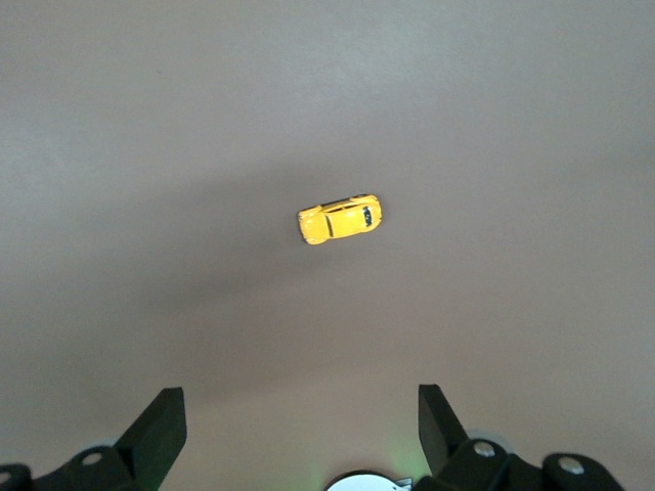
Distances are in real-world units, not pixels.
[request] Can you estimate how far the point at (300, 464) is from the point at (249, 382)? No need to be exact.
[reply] 7 in
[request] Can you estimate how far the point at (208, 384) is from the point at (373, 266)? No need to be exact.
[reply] 12 in
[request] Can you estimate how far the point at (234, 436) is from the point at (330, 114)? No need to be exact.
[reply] 20 in
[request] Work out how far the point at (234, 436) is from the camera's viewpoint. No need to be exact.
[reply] 25 in
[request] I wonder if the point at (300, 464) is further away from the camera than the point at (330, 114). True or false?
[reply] True
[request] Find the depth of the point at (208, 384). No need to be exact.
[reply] 24 in
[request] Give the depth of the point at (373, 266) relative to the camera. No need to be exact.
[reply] 22 in
